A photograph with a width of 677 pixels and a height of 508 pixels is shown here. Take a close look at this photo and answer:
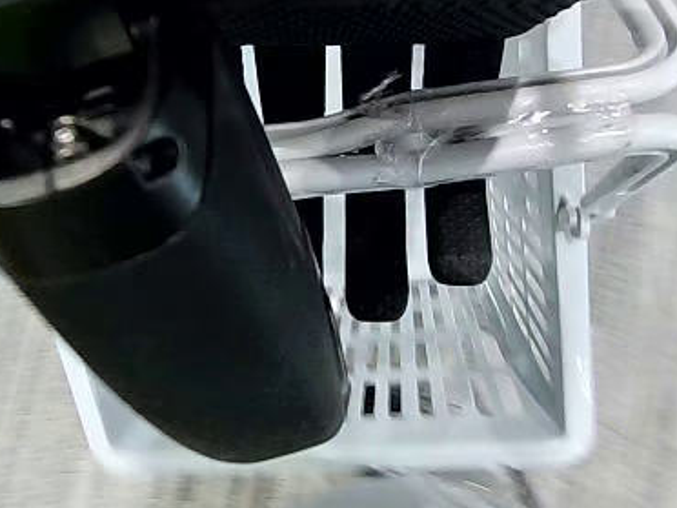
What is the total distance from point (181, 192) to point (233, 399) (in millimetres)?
34

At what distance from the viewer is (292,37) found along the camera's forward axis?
0.067 m

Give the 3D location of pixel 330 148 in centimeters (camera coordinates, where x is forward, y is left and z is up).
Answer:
(10.3, 0.2, 2.0)

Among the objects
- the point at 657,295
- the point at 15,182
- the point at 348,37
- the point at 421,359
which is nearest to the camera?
the point at 15,182

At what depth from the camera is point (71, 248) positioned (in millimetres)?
51

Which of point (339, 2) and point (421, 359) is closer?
point (339, 2)

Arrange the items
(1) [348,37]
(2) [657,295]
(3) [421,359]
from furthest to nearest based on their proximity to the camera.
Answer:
(2) [657,295] > (3) [421,359] > (1) [348,37]

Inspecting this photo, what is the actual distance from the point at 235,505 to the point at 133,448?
387mm

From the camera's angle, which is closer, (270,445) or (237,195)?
(237,195)

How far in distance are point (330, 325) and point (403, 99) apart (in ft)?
0.145

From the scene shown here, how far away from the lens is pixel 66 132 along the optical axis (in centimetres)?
4.9

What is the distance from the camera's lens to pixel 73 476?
2.131 ft

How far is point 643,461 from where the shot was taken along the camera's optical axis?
1.932 ft

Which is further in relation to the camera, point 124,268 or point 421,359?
point 421,359

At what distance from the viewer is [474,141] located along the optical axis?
103mm

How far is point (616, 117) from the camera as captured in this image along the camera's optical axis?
10.9cm

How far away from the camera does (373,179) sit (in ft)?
0.347

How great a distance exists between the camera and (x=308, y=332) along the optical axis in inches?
2.97

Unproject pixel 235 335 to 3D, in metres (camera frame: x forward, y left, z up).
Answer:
(0.066, 0.012, -0.010)

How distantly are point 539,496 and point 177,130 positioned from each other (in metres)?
0.647

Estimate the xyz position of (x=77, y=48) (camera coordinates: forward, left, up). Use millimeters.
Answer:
(49, 24, 19)
